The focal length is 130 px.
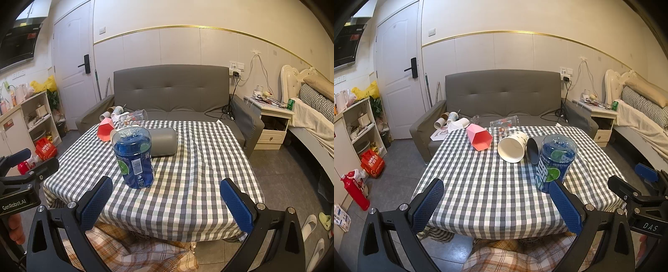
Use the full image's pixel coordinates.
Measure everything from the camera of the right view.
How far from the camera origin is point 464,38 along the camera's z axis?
0.94 m

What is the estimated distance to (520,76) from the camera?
1.08 m

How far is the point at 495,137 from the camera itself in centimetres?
45.4

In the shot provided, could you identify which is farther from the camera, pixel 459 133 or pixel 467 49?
pixel 467 49

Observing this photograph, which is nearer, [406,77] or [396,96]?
[406,77]

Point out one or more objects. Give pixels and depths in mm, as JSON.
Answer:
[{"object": "blue cup", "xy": [555, 164], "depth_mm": 204}, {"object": "table", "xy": [480, 188], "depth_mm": 268}]

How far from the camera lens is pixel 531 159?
1.102ft

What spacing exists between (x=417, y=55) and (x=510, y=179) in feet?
5.20

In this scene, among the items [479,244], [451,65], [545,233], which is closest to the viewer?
[545,233]

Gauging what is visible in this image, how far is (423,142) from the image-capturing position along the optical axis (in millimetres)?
855

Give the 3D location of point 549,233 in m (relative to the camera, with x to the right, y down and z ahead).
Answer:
(0.110, 0.189, 0.204)

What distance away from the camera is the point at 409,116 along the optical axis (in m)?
1.39

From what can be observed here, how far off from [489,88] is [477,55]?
383 millimetres

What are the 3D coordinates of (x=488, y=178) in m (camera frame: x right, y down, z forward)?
(-0.020, 0.081, 0.293)

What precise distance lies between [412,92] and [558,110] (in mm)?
1676

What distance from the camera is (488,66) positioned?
3.652 feet

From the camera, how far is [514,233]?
0.644ft

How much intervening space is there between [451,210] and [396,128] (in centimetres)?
192.7
